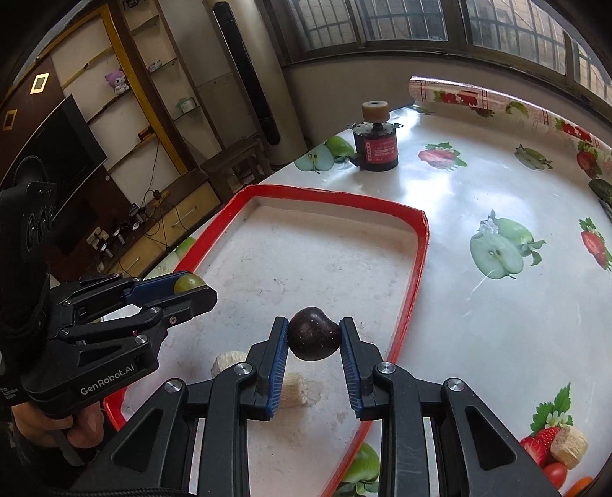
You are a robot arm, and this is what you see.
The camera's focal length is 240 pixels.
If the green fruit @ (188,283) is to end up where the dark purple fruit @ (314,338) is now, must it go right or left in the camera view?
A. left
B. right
B.
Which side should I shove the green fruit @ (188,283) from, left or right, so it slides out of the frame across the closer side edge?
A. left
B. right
B.
